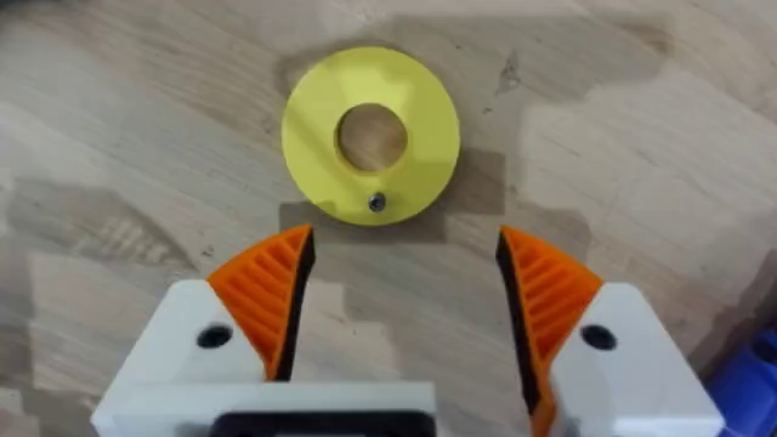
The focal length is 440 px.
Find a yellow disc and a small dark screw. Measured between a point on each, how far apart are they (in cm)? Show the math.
Yellow disc: at (368, 74), depth ≈ 21.2 cm
Small dark screw: at (376, 204), depth ≈ 22.5 cm
Gap in the image plane ≈ 6.2 cm
Depth gap = 22.5 - 21.2 = 1.3 cm
Straight-line distance = sqrt(gap in the image plane^2 + depth gap^2) = sqrt(6.2^2 + 1.3^2) = 6.3 cm
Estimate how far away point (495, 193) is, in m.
0.24
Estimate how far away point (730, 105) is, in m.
0.23
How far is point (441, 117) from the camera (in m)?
0.22
